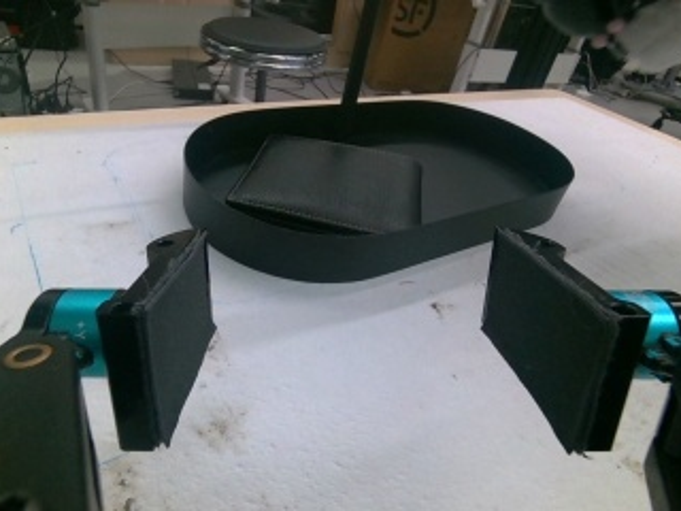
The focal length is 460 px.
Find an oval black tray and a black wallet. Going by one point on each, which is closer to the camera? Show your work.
Oval black tray: at (499, 175), depth ≈ 38.4 cm
Black wallet: at (316, 186), depth ≈ 28.8 cm
Comparison: 28.8 < 38.4
Closer: black wallet
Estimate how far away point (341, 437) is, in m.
0.17
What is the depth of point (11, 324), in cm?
19.1
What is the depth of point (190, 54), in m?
2.29
